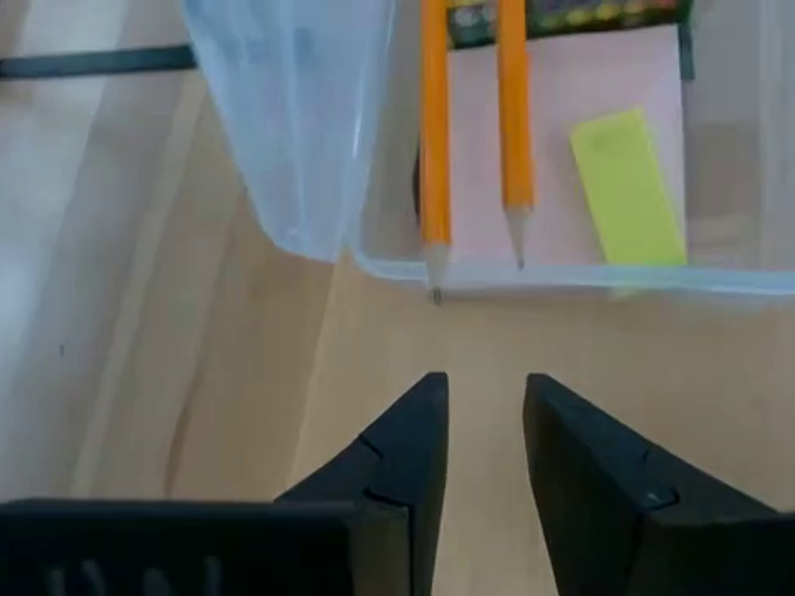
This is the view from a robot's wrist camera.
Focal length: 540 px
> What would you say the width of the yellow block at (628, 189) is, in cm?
2.4 centimetres
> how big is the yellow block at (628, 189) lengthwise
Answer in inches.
1.8 inches
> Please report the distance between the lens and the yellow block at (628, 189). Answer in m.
0.153 metres
